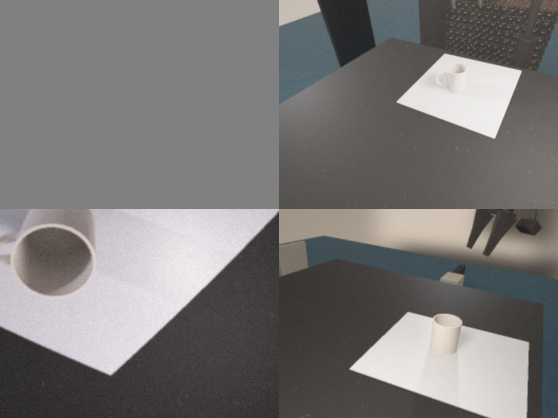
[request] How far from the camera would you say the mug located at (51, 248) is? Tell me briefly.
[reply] Looking through the camera, the mug located at (51, 248) is about 33.9cm away.
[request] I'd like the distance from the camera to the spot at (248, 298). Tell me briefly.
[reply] The distance from the camera to the spot at (248, 298) is 43.4cm.
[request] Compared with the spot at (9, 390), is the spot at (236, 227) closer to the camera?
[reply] yes
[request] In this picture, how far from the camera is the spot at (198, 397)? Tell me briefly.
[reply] Measured from the camera, the spot at (198, 397) is 57.6cm away.
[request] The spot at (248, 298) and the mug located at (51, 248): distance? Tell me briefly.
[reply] From the spot at (248, 298) to the mug located at (51, 248) it is 27.8cm.
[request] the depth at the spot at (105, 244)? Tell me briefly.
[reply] The z-distance from the camera to the spot at (105, 244) is 35.0cm.
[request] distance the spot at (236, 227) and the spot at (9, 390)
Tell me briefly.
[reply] The distance of the spot at (236, 227) from the spot at (9, 390) is about 43.5cm.
